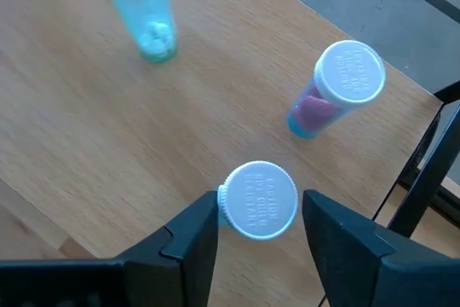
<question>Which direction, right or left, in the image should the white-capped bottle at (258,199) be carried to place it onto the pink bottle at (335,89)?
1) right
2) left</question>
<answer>1) right</answer>
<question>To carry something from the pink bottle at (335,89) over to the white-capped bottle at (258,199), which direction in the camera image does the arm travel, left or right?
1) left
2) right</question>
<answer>1) left</answer>
